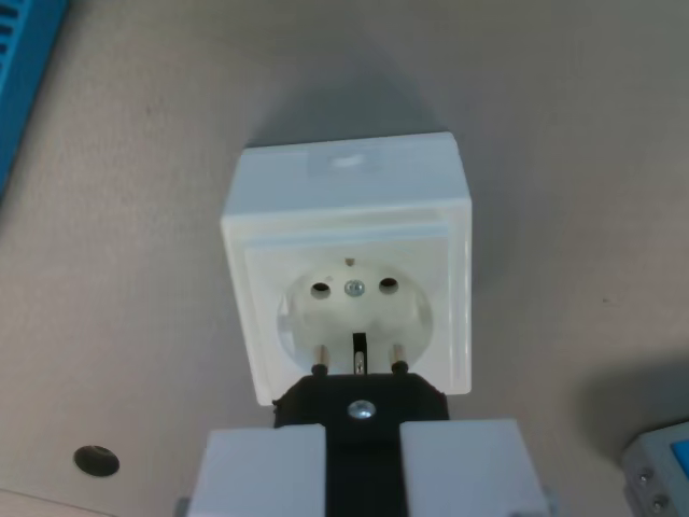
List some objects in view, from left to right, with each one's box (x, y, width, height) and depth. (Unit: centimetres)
blue plastic container: [0, 0, 69, 192], 15.6 cm
white power socket: [222, 132, 250, 273], 15.6 cm
gray box with blue panel: [622, 422, 67, 95], 23.7 cm

